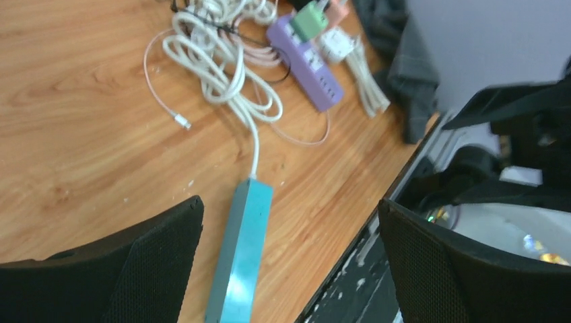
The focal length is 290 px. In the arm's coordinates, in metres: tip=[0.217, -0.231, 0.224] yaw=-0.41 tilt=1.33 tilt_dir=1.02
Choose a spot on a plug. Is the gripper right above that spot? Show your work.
Plug: pixel (310, 21)
Spot straight below the gripper: (196, 248)
Gap right in the image ≈ 0.100 m
Gap up in the image ≈ 0.328 m
Image right, in the arm's axes = (cos(yaw), sin(yaw)) = (cos(-0.41), sin(-0.41)) = (0.917, -0.399)
Image up, in the arm's axes = (-sin(yaw), cos(yaw)) = (0.399, 0.917)
Move = gap right * image right + gap up * image up = 0.100 * (0.917, -0.399) + 0.328 * (0.399, 0.917) = (0.223, 0.261) m
New position = tip + move = (0.217, -0.231) + (0.223, 0.261) = (0.440, 0.030) m
Length of the move = sqrt(0.223^2 + 0.261^2) = 0.343 m
Lined up (within 0.02 m)? 0.343 >= 0.02, so no
